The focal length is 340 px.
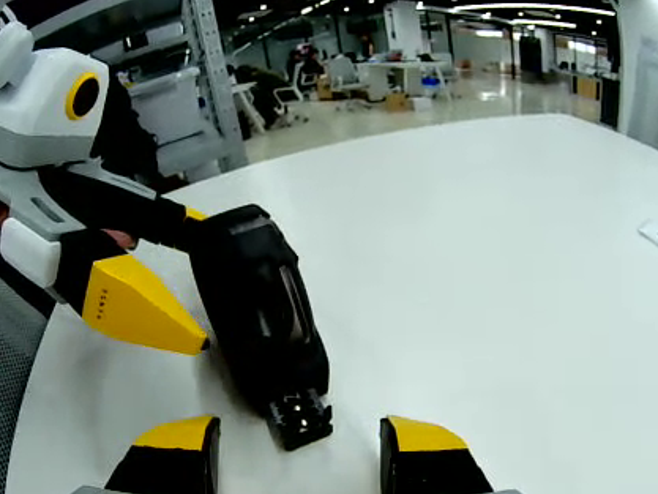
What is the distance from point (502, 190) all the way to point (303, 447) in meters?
0.315

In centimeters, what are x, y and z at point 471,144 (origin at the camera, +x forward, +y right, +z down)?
(48.8, 23.1, -16.4)

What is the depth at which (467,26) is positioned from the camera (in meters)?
4.877

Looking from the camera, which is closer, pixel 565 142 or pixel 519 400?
pixel 519 400

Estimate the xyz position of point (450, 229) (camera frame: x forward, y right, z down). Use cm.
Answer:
(27.1, 10.4, -1.5)

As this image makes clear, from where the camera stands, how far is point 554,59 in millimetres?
4440

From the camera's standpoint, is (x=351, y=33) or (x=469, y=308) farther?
(x=351, y=33)

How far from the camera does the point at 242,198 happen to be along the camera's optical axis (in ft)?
1.370

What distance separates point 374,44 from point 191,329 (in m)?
6.533

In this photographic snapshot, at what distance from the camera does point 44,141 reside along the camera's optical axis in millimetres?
110

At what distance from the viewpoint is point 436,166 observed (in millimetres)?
412

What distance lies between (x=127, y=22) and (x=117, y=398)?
1.271 m

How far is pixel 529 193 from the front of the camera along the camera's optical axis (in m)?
0.310

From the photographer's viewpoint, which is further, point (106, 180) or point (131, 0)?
point (131, 0)

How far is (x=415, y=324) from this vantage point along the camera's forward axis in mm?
190

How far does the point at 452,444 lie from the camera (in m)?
0.081

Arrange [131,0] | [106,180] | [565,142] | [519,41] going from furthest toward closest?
[519,41]
[131,0]
[565,142]
[106,180]

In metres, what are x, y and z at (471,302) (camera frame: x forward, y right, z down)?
(0.198, 0.091, 0.035)

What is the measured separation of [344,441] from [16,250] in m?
0.161

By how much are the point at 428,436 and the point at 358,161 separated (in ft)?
1.395

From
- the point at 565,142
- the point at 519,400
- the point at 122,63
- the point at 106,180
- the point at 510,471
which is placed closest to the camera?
the point at 510,471

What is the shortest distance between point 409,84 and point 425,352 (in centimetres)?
476.7

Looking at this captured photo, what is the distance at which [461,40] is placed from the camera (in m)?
4.993
